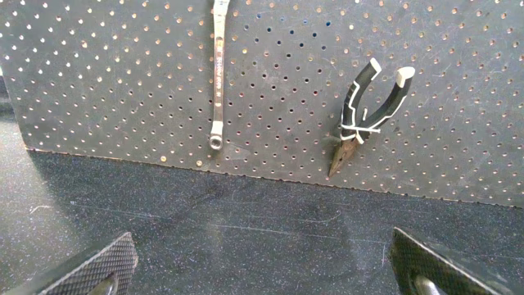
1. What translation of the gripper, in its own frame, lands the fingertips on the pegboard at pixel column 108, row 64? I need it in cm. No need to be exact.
20 centimetres to the left, 2 centimetres up and 26 centimetres forward
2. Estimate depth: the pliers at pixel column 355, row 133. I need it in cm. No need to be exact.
31 centimetres
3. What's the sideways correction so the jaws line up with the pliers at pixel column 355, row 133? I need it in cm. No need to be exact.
10 centimetres to the right
